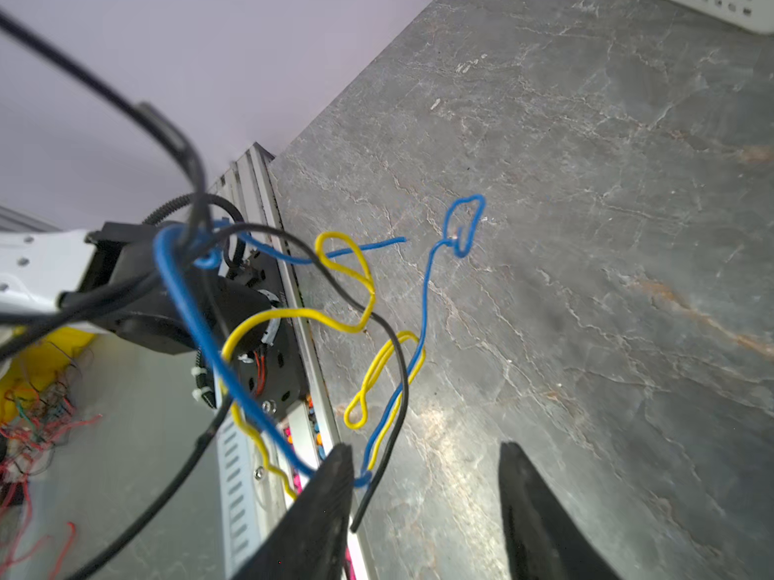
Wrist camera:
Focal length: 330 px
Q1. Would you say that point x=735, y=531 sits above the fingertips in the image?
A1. No.

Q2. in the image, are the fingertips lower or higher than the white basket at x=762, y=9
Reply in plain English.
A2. In the image, the fingertips appear lower than the white basket at x=762, y=9.

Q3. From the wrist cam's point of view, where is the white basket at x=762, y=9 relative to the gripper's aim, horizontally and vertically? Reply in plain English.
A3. Pointing the fingers straight at the white basket calls for a shift of 21.3 cm to the right and 13.1 cm up.

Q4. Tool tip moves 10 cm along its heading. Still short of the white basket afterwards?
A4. yes

